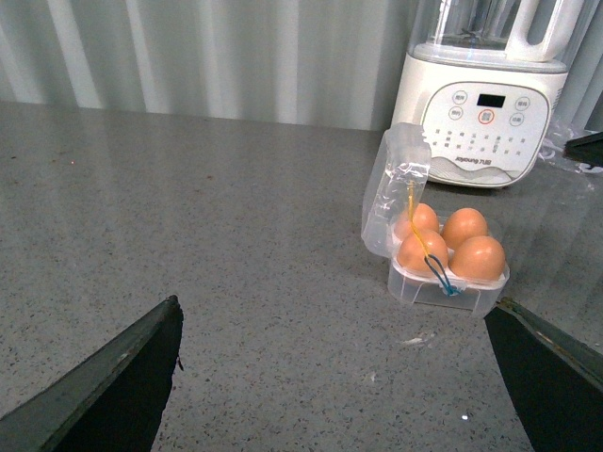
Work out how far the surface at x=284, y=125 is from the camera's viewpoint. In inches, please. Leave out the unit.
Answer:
30.5
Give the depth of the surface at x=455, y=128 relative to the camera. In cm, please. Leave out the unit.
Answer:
48.1
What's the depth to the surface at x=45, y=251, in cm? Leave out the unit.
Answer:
36.9
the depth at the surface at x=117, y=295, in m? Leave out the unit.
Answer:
0.322
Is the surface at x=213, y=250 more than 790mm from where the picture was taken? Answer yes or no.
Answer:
No
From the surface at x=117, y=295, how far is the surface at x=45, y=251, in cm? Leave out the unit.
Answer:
11.1
